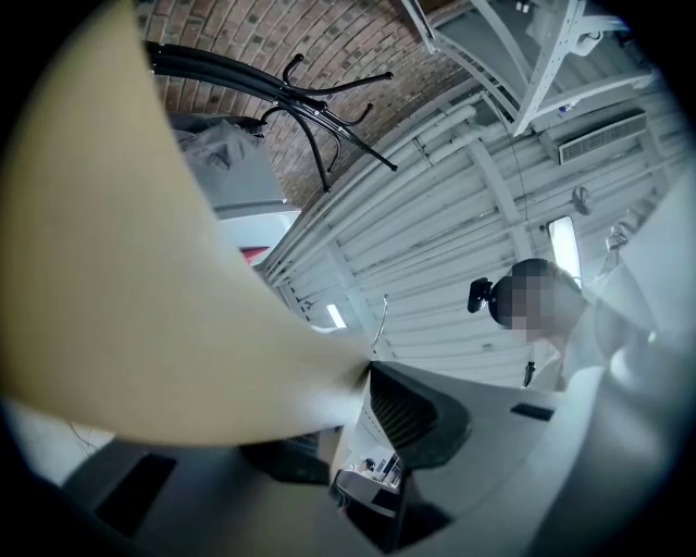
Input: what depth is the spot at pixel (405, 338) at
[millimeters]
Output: 2198 mm
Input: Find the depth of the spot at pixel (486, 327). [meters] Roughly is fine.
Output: 1.48 m
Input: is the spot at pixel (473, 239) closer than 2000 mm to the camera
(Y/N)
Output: Y
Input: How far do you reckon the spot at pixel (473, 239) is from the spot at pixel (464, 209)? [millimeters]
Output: 295 mm
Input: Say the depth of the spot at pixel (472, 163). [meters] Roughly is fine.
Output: 1.07 m
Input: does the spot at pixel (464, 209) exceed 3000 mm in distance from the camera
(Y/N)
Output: N
